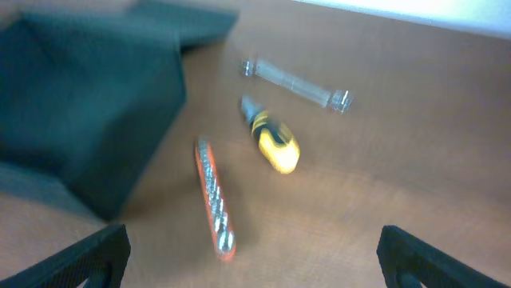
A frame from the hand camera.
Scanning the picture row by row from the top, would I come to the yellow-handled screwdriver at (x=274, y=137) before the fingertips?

Yes

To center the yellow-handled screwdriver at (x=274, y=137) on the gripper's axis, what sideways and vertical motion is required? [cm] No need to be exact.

2 centimetres to the right, 4 centimetres down

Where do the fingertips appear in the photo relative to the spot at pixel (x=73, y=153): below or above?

Below

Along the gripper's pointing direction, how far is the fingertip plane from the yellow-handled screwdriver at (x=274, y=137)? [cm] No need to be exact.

About 19 centimetres

